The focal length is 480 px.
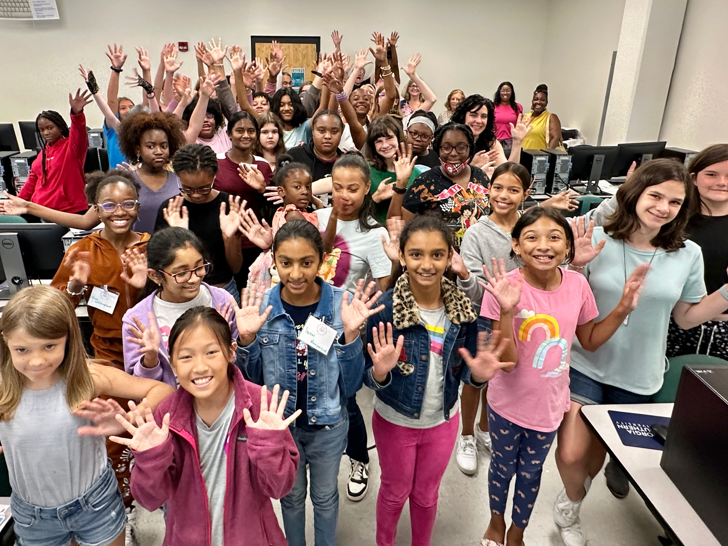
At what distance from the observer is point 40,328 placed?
1.33m

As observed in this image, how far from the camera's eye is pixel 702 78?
16.6 ft

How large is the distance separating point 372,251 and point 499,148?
1492 millimetres

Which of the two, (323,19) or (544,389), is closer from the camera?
(544,389)

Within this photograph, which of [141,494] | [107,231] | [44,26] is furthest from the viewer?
[44,26]

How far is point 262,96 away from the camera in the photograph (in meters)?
4.33

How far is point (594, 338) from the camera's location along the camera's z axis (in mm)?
1761

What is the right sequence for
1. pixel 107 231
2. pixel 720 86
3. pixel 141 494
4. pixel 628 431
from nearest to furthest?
1. pixel 141 494
2. pixel 628 431
3. pixel 107 231
4. pixel 720 86

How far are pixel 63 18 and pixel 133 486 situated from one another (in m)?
8.80

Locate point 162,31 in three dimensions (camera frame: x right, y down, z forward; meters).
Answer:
(-3.21, -3.85, 7.85)

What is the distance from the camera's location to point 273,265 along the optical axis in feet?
6.78

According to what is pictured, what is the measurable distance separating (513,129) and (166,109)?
9.14ft

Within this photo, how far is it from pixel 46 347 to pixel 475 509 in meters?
1.86

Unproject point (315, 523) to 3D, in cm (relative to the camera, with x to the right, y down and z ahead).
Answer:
(-18, 92, 177)

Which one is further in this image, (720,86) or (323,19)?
(323,19)

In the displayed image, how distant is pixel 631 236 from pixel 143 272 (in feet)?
6.40

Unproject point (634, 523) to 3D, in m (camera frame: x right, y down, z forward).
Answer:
(1.22, 1.13, 2.14)

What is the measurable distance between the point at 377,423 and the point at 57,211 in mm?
2331

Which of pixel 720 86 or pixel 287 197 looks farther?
pixel 720 86

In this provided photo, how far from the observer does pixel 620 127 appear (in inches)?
227

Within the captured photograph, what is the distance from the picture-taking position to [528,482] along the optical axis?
1777 mm

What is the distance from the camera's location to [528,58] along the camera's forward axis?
8.35m

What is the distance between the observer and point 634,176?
184 centimetres
